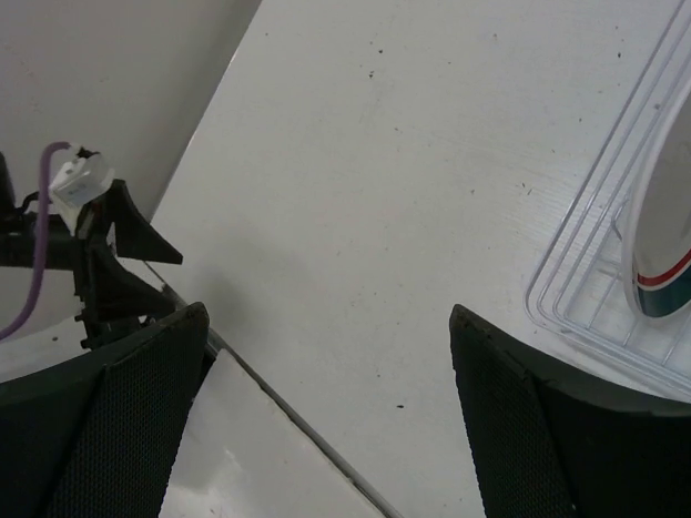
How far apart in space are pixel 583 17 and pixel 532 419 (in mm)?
537

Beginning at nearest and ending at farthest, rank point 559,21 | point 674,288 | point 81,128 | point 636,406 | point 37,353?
point 636,406, point 674,288, point 559,21, point 37,353, point 81,128

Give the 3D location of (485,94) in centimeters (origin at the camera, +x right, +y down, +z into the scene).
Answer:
(16.6, -19.5, 51.5)

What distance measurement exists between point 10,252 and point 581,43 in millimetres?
628

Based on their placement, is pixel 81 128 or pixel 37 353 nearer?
pixel 37 353

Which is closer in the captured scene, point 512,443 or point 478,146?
point 512,443

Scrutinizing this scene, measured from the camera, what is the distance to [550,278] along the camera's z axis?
41.7cm

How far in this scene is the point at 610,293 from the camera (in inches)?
15.53

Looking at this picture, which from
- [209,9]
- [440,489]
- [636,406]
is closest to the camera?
[636,406]

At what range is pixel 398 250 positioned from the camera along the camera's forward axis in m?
0.529

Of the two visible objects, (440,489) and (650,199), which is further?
(440,489)

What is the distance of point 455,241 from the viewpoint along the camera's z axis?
0.491 metres

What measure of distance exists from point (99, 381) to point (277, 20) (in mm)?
837

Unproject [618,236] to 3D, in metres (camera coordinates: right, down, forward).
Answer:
(0.255, -0.021, 0.401)

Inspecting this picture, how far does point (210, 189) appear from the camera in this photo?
2.534 ft

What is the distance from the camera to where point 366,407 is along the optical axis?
1.645 feet

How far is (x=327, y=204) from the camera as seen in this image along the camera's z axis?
61.0cm

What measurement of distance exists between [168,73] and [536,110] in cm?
68.9

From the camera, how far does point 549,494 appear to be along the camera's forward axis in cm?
7.5

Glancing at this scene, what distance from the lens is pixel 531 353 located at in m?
0.099

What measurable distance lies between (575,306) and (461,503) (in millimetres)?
220

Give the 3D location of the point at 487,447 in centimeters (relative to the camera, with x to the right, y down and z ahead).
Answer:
(3.6, 4.7, 10.7)

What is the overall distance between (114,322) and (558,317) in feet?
1.487
